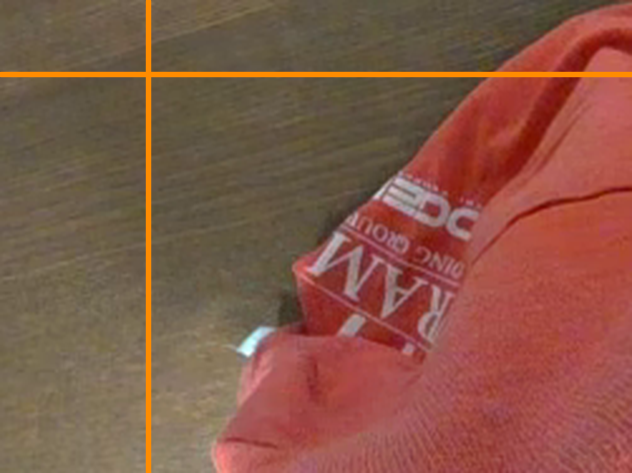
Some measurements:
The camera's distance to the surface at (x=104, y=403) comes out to 0.437 meters.
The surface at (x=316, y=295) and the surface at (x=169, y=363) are 0.092 meters apart.
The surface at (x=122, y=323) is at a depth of 0.436 meters.
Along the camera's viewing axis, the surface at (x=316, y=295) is 0.387 meters out.
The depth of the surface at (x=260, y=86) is 0.424 meters.
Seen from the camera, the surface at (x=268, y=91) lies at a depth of 0.423 meters.
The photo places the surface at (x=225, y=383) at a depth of 0.421 meters.
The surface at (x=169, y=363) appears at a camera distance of 0.429 meters.
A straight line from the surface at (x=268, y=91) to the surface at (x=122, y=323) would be 0.140 meters long.
